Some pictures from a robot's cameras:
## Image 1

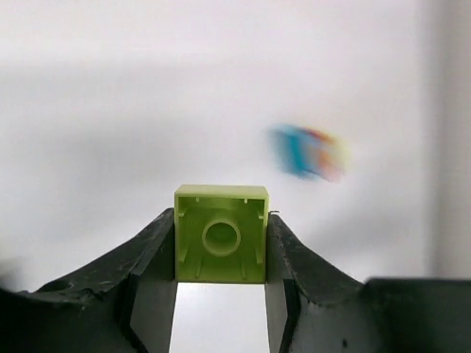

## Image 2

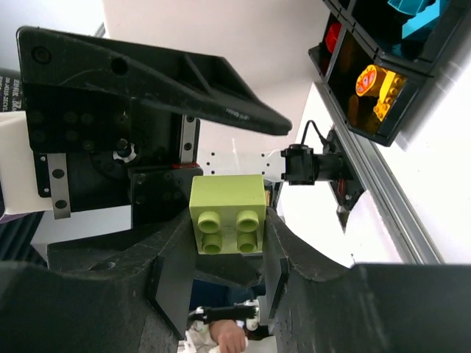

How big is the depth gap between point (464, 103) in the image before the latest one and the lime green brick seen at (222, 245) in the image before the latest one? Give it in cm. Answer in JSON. {"answer_cm": 60.1}
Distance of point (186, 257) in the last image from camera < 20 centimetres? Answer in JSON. {"answer": true}
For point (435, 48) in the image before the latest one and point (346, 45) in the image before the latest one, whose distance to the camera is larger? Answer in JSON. {"answer": "point (435, 48) in the image before the latest one"}
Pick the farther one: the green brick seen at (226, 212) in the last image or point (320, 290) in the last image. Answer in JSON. {"answer": "green brick seen at (226, 212) in the last image"}
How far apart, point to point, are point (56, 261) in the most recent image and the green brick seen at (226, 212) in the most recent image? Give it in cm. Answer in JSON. {"answer_cm": 11.5}
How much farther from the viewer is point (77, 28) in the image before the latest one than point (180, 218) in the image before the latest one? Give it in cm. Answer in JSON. {"answer_cm": 20.4}
